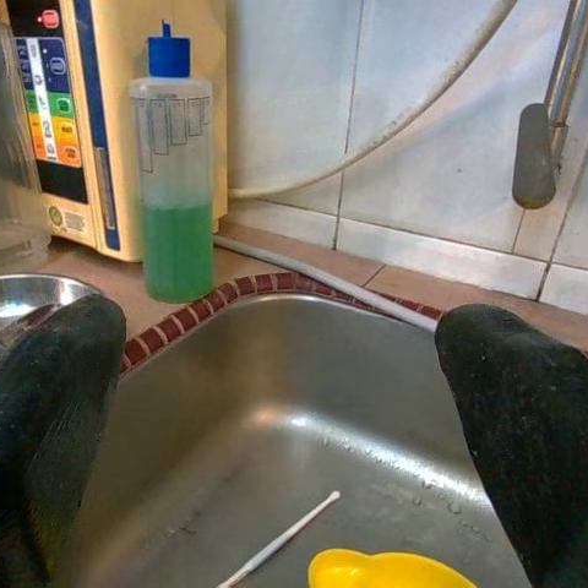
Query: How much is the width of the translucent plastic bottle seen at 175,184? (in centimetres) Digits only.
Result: 5.4
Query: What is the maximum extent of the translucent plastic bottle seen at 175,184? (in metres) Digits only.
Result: 0.192
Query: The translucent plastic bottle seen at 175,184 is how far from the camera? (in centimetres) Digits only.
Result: 36.3
